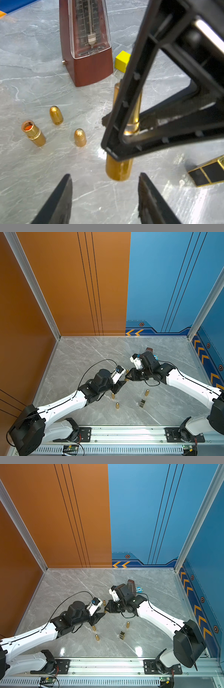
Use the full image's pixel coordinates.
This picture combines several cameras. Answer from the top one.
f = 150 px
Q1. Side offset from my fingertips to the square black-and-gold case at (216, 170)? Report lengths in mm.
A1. 136 to the right

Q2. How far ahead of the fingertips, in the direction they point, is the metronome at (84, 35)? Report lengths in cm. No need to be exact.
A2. 21

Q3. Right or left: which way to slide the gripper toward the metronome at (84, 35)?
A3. left

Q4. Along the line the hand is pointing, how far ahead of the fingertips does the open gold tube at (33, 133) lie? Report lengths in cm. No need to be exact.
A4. 10

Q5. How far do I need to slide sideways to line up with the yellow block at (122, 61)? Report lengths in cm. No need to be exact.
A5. 4 to the right

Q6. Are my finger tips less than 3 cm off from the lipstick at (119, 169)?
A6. yes

